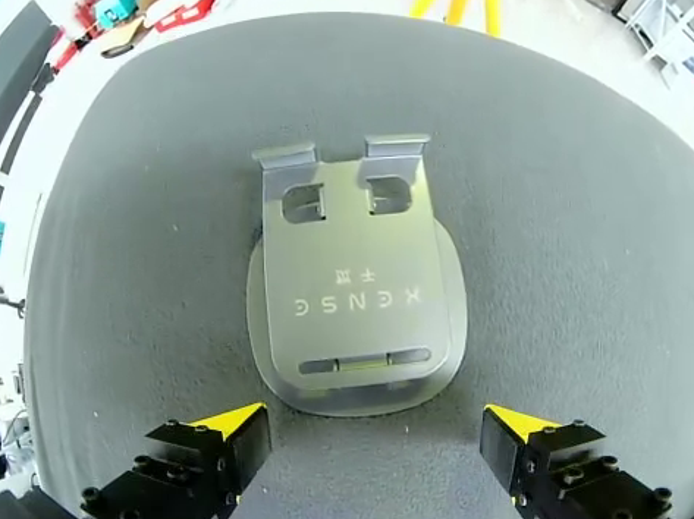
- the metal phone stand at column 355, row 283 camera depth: 9.8 cm
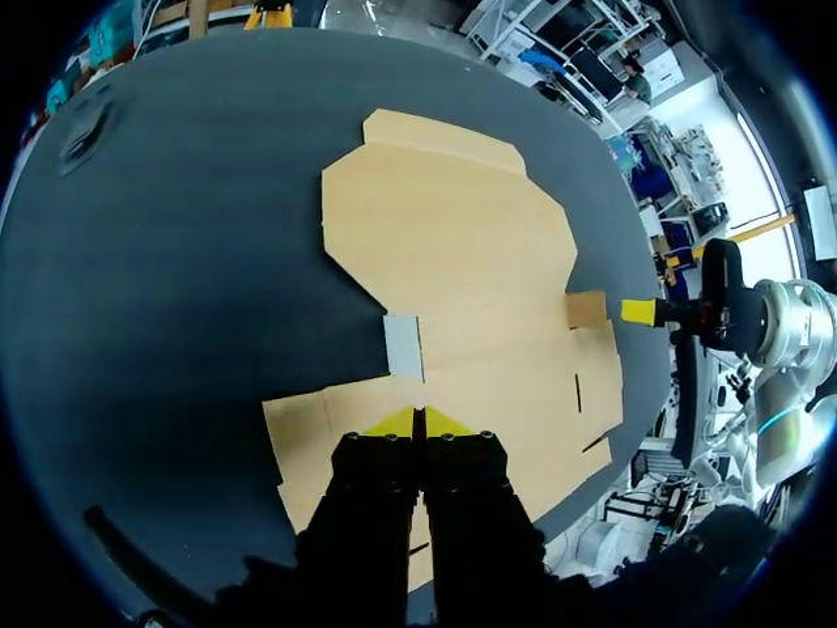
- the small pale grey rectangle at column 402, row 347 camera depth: 17.3 cm
